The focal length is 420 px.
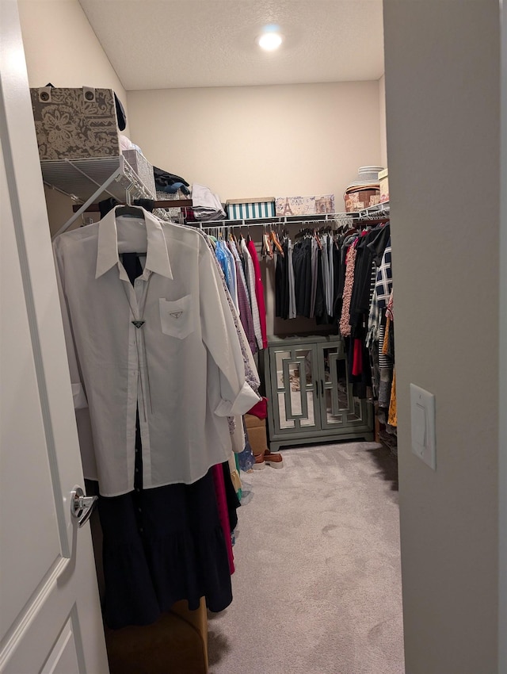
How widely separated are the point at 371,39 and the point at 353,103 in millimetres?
795

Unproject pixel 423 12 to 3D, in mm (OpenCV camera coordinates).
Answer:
(236, -451, 581)

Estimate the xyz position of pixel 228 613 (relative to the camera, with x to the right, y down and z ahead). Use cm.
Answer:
(-11, 123, 186)

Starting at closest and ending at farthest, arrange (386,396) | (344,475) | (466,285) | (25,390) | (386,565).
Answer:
(466,285), (25,390), (386,565), (386,396), (344,475)

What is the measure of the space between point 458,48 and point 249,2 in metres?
2.57

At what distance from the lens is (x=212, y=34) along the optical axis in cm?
278

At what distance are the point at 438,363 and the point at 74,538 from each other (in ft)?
2.71

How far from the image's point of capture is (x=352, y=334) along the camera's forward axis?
114 inches

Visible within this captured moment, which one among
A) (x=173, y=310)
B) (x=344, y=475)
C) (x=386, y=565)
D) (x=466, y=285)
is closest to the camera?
(x=466, y=285)

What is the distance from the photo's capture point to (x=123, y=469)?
4.51 feet

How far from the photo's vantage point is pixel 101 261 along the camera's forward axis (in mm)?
1327

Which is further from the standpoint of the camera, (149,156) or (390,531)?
(149,156)

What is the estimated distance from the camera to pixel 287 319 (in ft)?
11.9

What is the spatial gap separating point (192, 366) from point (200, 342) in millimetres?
87

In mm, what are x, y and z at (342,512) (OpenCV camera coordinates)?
(539, 1060, 2523)

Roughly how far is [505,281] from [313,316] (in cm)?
317

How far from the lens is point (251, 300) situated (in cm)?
320

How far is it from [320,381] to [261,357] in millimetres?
525

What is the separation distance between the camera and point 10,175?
76cm

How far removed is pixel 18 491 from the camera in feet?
2.30

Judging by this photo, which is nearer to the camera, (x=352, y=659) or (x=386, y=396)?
(x=352, y=659)

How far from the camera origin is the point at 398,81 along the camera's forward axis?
2.22 feet
